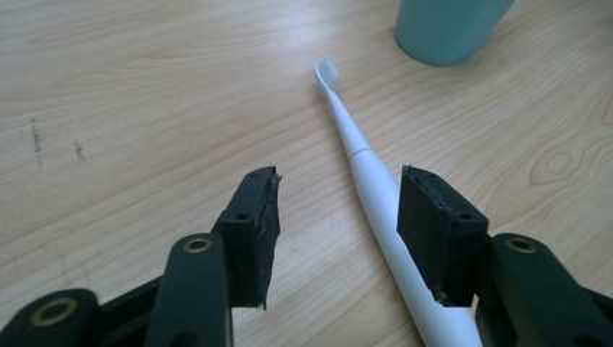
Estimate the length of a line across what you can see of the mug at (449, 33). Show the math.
Real size: about 7.2 cm
Endpoints: (395, 33), (490, 33)
Apparent size = 490 - 395 = 95 px
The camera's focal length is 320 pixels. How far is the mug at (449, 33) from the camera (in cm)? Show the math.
Distance from the camera = focal length * real size / apparent size = 320 * 7.2 / 95 = 24.3 cm
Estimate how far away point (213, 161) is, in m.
0.196
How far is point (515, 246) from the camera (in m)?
0.067
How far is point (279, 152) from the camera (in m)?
0.204
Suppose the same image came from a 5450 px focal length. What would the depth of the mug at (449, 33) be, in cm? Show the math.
Distance from the camera = focal length * real size / apparent size = 5450 * 7.2 / 95 = 413.1 cm
